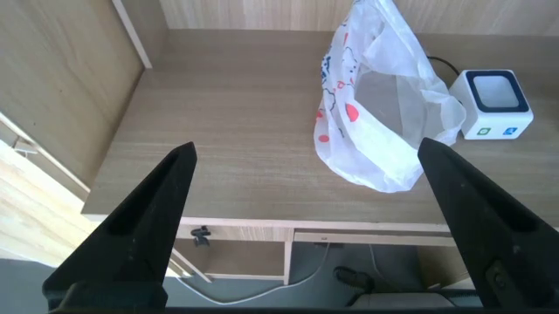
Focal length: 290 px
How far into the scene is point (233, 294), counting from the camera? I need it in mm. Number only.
988
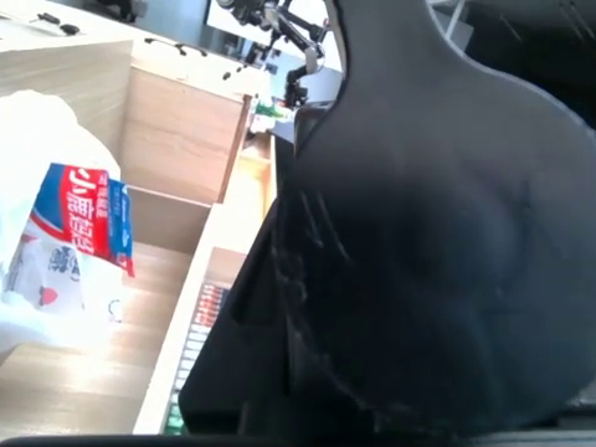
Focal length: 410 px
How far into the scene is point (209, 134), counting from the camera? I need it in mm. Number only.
973
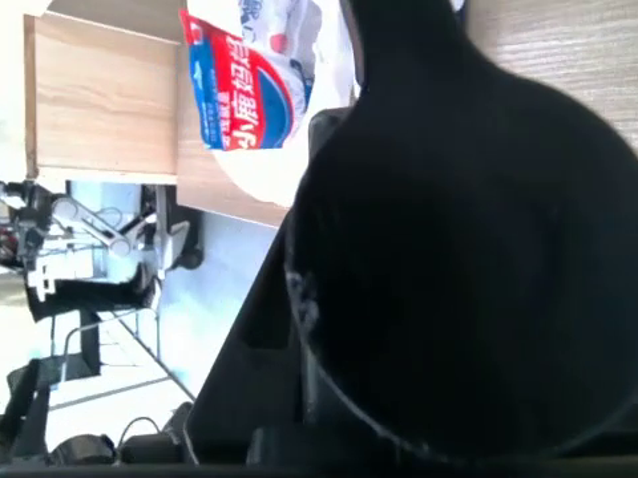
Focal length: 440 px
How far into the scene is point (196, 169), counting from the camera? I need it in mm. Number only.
841
